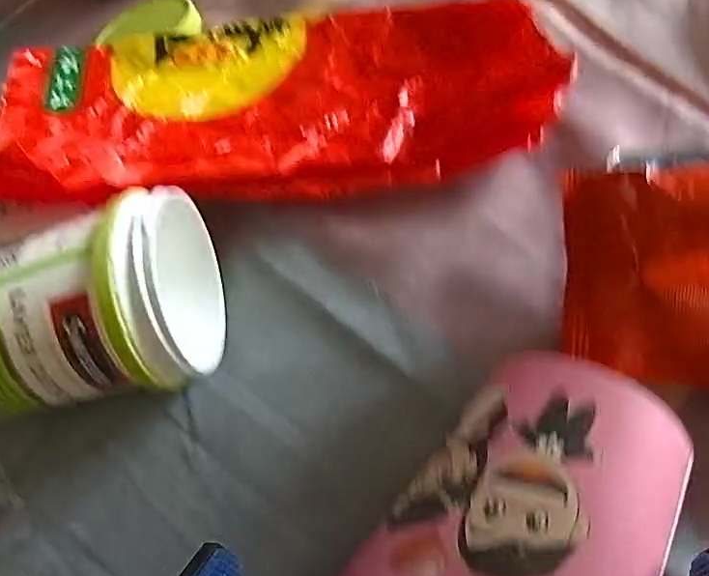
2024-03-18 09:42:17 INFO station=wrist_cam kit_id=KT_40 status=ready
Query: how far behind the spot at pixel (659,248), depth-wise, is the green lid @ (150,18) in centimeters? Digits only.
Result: 13.3
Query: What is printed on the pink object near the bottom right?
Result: It has a cartoon character with dark hair printed on it.
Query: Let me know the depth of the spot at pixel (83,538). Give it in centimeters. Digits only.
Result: 16.0
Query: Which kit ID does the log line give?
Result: The log line gives the kit ID as KT_40.
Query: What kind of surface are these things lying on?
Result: They are lying on a wrinkled fabric surface in grey and dusty pink tones.
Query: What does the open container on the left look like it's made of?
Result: It looks like it's made of plastic.
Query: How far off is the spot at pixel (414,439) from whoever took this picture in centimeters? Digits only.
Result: 15.8
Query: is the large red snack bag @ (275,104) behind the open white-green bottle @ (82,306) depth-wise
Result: yes
